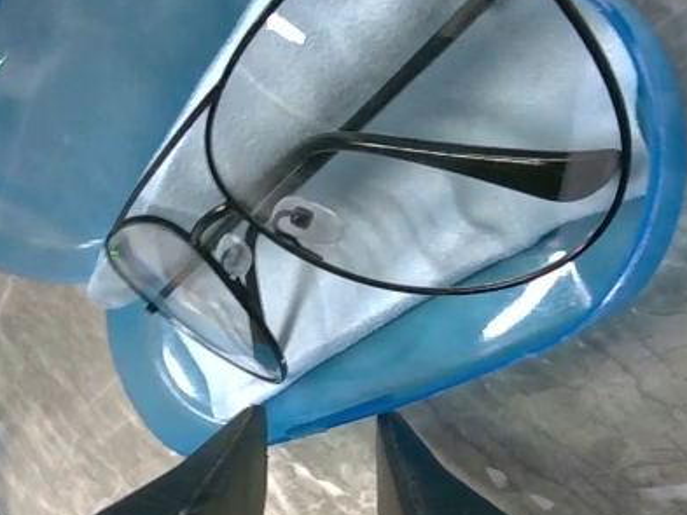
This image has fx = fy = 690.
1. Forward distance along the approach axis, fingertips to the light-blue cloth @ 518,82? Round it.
~0.01 m
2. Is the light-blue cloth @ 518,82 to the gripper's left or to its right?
Right
